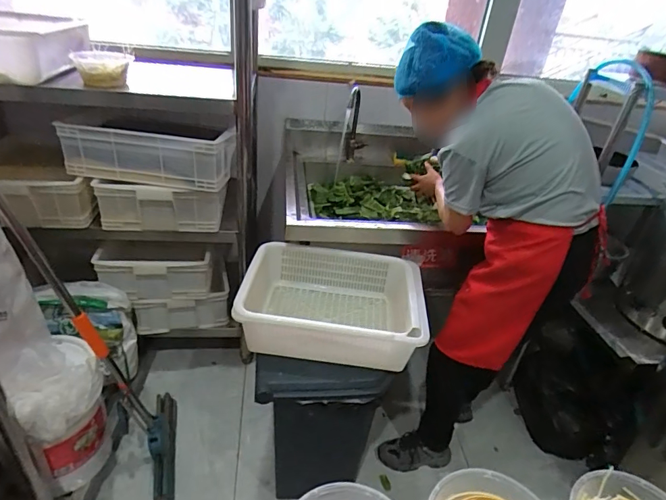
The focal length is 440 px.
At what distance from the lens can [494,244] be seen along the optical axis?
1077 millimetres

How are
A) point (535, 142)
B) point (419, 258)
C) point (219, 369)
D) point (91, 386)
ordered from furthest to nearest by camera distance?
point (219, 369), point (419, 258), point (91, 386), point (535, 142)

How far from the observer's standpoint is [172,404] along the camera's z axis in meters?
1.554

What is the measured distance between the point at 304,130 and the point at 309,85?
0.242 metres

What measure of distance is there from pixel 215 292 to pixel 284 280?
34.2cm

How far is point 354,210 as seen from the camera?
1460 mm

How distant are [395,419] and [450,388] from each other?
0.379m

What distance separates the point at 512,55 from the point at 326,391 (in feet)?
4.431

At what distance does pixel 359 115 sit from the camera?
139.6 cm

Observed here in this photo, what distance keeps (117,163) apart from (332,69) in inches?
23.95

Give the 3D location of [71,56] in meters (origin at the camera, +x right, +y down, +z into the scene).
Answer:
(-0.532, -0.394, 0.888)

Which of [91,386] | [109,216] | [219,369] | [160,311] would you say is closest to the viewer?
[91,386]

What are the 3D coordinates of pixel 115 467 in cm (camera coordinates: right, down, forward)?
(-69.3, 69.0, 138.5)

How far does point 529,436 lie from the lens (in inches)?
64.33

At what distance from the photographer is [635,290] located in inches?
60.82

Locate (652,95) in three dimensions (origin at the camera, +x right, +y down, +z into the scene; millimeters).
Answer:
(942, -456, 1286)

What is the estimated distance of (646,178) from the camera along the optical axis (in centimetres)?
156.8

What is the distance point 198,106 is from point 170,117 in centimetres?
7.4

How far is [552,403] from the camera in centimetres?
155.5

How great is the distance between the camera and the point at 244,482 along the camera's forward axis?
1455 millimetres

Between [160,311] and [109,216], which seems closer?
[109,216]

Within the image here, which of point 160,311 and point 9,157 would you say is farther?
point 160,311

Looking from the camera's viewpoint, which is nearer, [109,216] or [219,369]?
[109,216]
